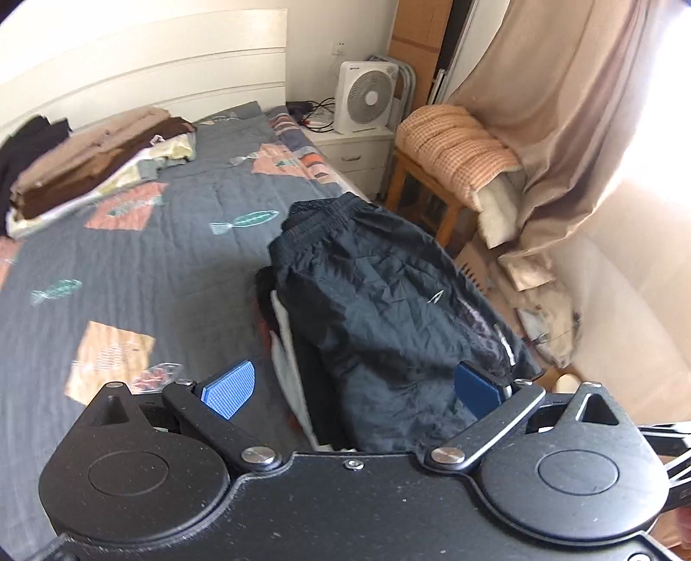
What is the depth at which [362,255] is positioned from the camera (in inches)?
18.64

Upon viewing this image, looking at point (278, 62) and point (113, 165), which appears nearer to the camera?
point (113, 165)

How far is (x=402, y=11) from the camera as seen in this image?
1089 mm

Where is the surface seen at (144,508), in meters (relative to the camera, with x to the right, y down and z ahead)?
(-0.036, 0.039, 0.036)

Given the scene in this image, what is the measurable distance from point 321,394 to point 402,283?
193 millimetres

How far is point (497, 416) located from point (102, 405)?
109 mm

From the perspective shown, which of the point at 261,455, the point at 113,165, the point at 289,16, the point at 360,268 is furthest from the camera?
the point at 289,16

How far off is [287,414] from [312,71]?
4.459 feet

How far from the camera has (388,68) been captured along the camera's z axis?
110.3cm

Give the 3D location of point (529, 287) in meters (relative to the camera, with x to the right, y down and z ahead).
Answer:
(0.547, 0.007, 0.910)

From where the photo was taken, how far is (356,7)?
1.03 metres

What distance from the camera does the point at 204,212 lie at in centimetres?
74.1

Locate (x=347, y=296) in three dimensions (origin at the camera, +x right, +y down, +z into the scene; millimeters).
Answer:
(-9, 15, 429)

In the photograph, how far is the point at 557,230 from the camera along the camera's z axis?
80.2 centimetres

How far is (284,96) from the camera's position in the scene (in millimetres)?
1189

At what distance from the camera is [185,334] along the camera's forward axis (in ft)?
1.73

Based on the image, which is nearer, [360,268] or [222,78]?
[360,268]

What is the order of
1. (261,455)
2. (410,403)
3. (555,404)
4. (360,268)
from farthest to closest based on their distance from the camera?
(360,268), (410,403), (555,404), (261,455)

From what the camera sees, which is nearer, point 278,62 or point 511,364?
point 511,364

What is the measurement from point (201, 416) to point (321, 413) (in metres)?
0.35

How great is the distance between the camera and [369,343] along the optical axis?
388mm

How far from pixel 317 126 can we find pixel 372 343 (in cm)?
115.4

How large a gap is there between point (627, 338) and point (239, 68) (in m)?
1.73
